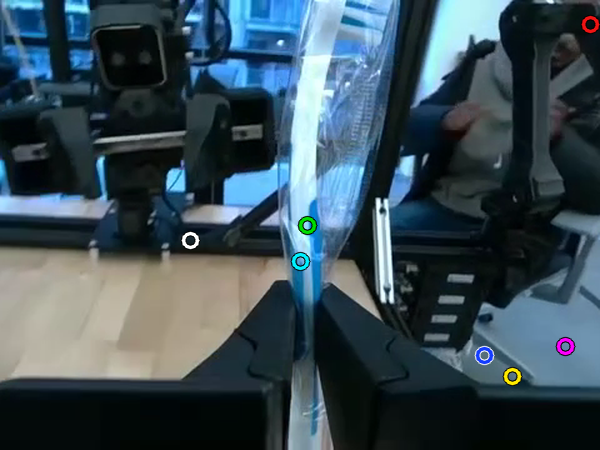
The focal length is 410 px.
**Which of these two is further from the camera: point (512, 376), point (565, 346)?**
Point (565, 346)

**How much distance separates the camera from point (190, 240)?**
62.2 centimeters

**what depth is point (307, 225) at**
9.6 centimeters

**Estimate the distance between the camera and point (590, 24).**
56.6 centimeters

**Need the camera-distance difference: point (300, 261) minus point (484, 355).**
-151.4 centimeters

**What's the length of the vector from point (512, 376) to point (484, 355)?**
11.3 centimeters

